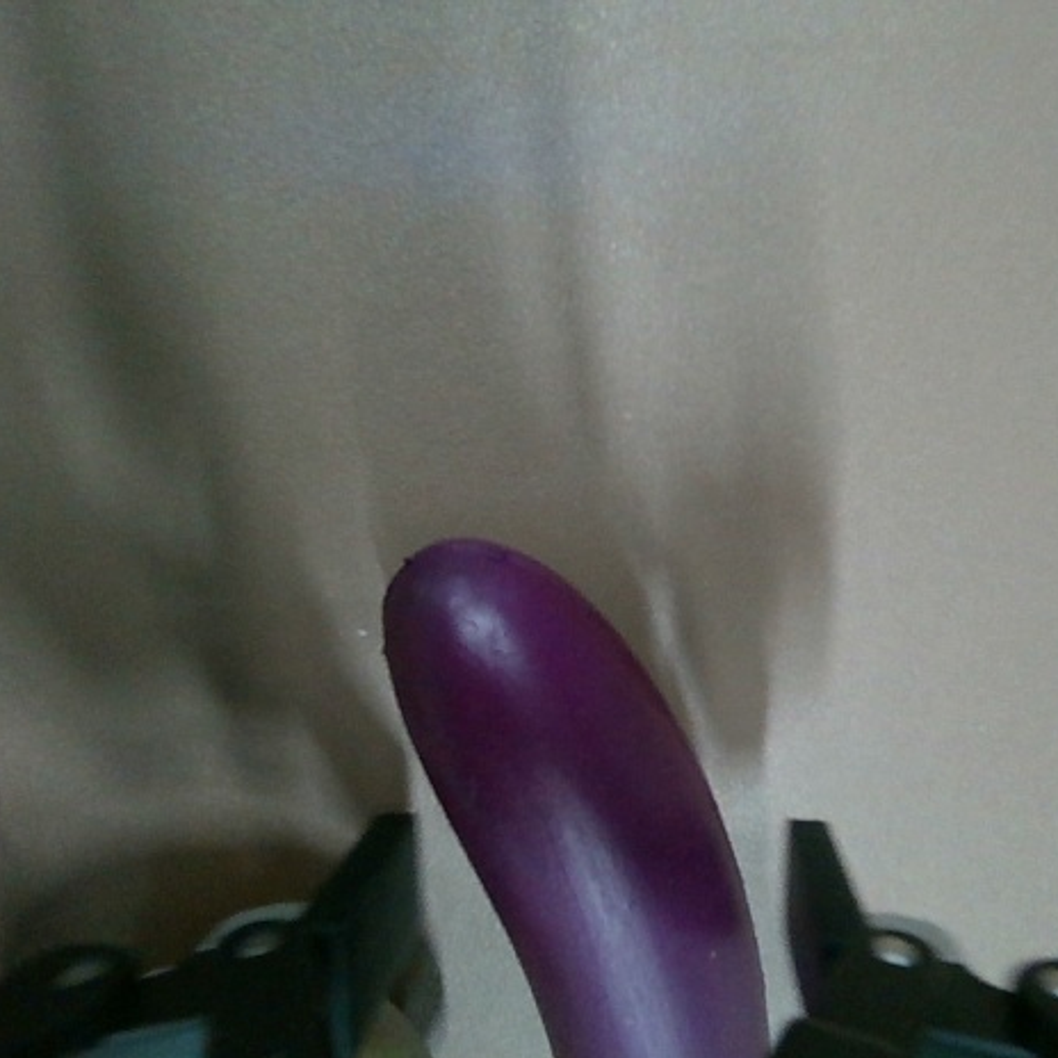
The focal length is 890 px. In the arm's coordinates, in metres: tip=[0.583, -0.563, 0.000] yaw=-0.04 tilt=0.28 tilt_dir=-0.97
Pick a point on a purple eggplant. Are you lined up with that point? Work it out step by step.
Purple eggplant: at (566, 776)
Going straight down, the gripper lands at: (601, 891)
Offset right in the image ≈ -0.007 m
Offset up in the image ≈ 0.040 m
Image right, in the arm's axes = (cos(yaw), sin(yaw)) = (cos(-0.04), sin(-0.04)) = (0.999, -0.040)
Image up, in the arm's axes = (-sin(yaw), cos(yaw)) = (0.040, 0.999)
Move = offset right × image right + offset up × image up = -0.007 × (0.999, -0.040) + 0.040 × (0.040, 0.999) = (-0.005, 0.040) m
Target = tip + move = (0.583, -0.563) + (-0.005, 0.040) = (0.578, -0.523) m
Length of the move = √((-0.005)² + 0.040²) = 0.040 m
Lined up (within 0.02 m)? 0.040 ≥ 0.02, so no
